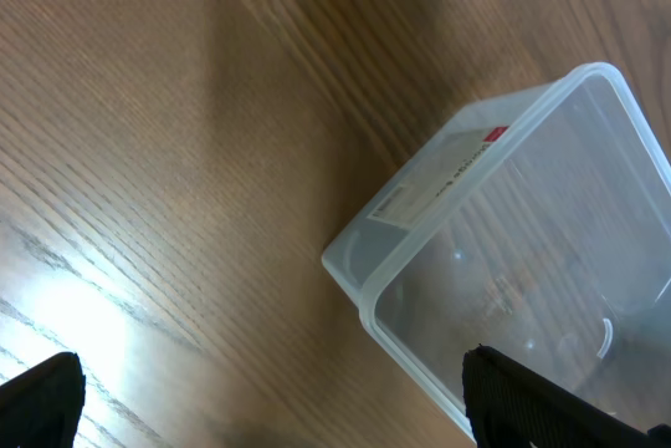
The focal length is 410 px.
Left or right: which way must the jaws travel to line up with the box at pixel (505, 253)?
It's right for the box at pixel (505, 253).
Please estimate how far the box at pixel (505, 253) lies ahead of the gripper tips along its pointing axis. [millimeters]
About 217 mm along the axis.
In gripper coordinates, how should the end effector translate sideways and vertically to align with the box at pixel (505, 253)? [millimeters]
Go 181 mm to the right and 94 mm down.
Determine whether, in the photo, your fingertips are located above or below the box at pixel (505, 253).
In the photo, the fingertips are below the box at pixel (505, 253).
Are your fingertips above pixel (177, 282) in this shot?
No.
